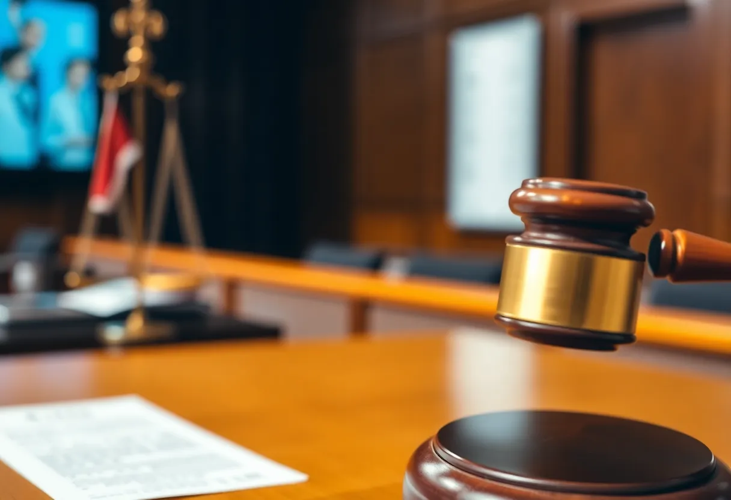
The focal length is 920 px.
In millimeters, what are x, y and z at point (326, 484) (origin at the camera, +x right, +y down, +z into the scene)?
(-29, 177, 695)

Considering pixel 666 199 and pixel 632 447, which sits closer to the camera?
pixel 632 447

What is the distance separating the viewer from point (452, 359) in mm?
1306

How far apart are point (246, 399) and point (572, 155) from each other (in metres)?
5.24

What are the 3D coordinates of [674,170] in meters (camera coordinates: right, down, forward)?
(1.85, -0.47, 5.49)

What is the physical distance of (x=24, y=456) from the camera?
2.46 ft

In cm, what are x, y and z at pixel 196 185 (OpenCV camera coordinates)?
(-155, -59, 842)

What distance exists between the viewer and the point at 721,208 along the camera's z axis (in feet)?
16.9

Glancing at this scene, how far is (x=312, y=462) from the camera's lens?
755mm

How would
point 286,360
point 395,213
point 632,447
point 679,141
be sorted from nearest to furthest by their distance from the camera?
1. point 632,447
2. point 286,360
3. point 679,141
4. point 395,213

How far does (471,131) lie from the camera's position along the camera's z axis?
669cm

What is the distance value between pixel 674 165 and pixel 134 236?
425 cm

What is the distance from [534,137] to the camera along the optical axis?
243 inches

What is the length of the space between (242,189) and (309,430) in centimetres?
784

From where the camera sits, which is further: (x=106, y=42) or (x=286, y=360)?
(x=106, y=42)

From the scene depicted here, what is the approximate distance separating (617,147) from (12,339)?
461cm

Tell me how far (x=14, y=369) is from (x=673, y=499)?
95 centimetres

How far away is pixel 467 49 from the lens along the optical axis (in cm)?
669

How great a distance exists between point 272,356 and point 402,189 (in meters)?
6.17

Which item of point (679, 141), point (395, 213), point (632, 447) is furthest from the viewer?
point (395, 213)

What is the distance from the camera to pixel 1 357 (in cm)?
194

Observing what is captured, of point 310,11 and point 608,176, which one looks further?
point 310,11

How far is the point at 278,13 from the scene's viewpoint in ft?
28.2
